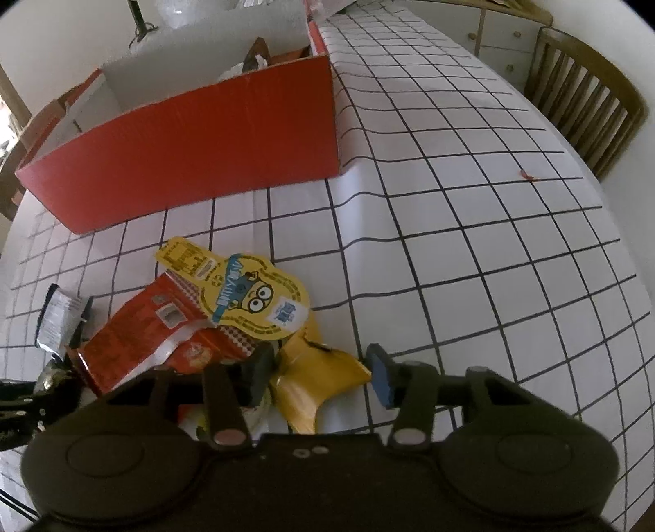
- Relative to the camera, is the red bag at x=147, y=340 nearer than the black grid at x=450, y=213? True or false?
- True
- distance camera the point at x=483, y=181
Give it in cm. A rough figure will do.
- 22 centimetres
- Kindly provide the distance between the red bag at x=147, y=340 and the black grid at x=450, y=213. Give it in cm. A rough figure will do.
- 22 centimetres
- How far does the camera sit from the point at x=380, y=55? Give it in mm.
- 338 millimetres
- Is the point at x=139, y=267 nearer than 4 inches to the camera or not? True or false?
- False
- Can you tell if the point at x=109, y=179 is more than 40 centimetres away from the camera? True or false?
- False
